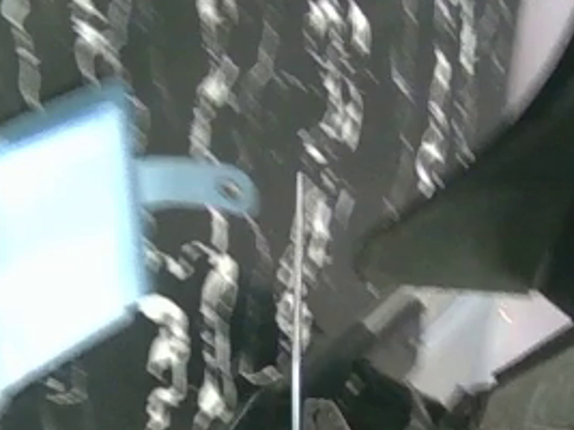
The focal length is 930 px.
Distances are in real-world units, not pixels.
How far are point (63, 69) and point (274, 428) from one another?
252 mm

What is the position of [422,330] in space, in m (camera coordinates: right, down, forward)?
(0.106, 0.090, 0.720)

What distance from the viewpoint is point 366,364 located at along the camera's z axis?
625mm

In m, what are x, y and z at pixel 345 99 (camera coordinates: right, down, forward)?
(0.032, -0.062, 0.518)

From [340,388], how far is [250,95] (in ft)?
0.792

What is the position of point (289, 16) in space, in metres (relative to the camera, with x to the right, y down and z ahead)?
(0.001, -0.093, 0.450)

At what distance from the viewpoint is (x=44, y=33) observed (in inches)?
13.12

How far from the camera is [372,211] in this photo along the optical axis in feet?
1.936

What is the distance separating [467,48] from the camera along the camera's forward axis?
627 millimetres

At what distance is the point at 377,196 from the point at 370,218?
1.4 centimetres

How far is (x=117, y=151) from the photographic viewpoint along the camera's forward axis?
0.364 metres

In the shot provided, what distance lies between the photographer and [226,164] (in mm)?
445

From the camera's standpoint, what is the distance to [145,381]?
0.447m

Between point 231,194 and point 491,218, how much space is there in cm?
17.2

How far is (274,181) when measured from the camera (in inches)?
19.17

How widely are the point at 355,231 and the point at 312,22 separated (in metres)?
0.157

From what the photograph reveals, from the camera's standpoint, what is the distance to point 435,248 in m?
0.312

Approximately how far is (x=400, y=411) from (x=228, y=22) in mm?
288
